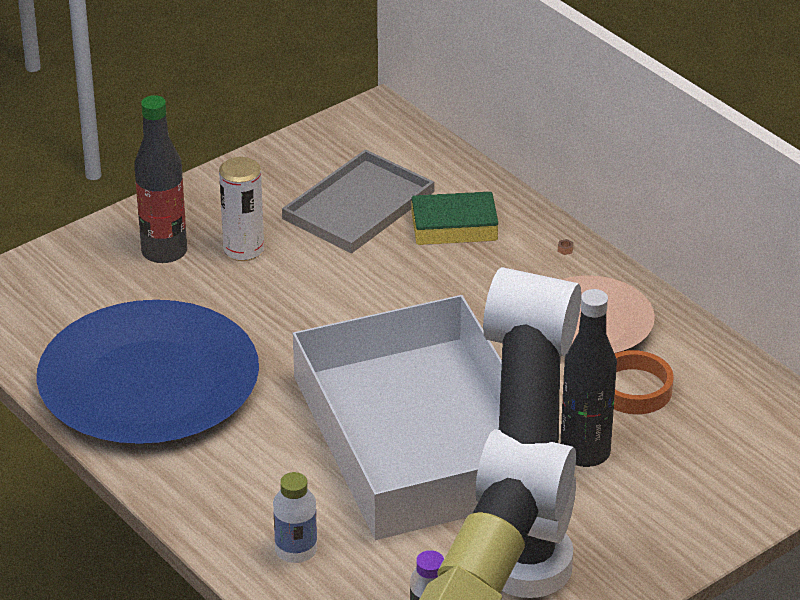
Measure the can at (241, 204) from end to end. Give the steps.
True size ≈ 13.9 cm
Endpoints: (239, 157), (244, 260)
Size in pixels = √((244 - 239)² + (260 - 157)²) = 103 px
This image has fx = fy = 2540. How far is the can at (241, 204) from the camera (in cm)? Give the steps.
Distance from the camera = focal length · true size / size in pixels = 2540 · 13.9 / 103 = 342.8 cm
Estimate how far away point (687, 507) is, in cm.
292.5
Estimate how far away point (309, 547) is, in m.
2.848
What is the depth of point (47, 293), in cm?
323.4
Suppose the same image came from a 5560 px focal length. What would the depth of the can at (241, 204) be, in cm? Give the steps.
Distance from the camera = focal length · true size / size in pixels = 5560 · 13.9 / 103 = 750.3 cm
